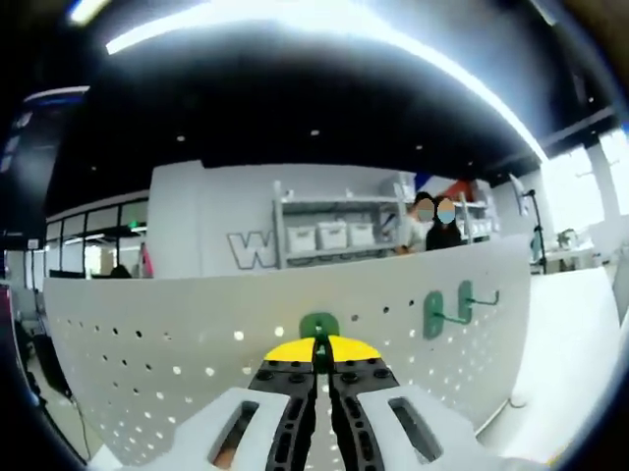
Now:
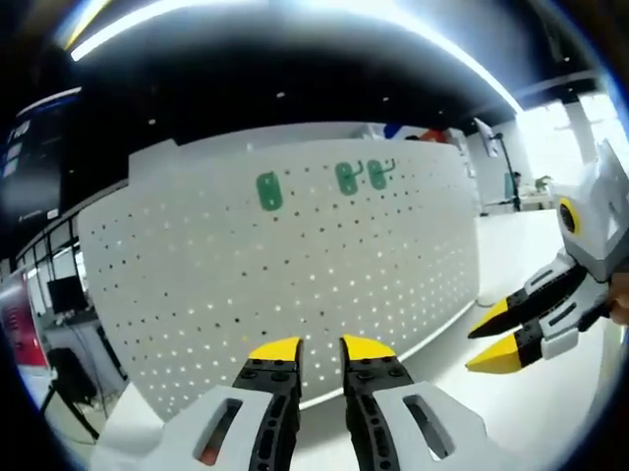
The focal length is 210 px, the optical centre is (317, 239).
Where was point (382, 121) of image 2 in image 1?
[413, 170]
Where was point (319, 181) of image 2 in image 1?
[402, 326]
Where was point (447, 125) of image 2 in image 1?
[475, 176]
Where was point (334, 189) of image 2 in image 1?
[417, 336]
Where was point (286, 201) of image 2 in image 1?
hidden
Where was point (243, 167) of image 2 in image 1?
[278, 304]
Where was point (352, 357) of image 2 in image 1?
on the gripper
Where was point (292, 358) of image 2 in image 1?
on the gripper
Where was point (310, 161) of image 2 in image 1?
[393, 294]
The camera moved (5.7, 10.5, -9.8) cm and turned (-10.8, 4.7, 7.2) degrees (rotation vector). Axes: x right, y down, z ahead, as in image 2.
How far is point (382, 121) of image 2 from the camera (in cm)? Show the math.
In image 1: (413, 170)
Lens distortion: too large to triangulate
Depth by eye ≈ 325.5 cm
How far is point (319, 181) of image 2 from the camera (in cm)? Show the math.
In image 1: (402, 326)
Lens distortion: too large to triangulate
Depth by eye ≈ 25.6 cm
